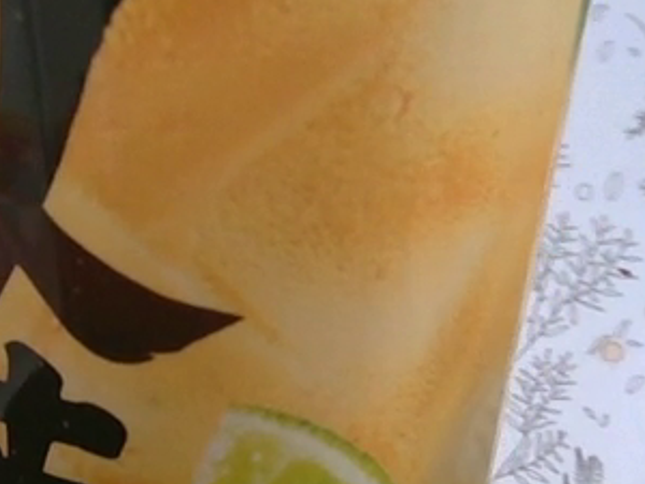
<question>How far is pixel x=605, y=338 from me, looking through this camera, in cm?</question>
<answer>32.8</answer>
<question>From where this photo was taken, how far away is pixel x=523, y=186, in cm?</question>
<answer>6.8</answer>
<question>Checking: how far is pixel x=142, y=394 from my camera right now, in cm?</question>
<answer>6.1</answer>
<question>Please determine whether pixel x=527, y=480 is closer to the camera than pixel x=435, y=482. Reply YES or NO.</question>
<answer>NO.</answer>
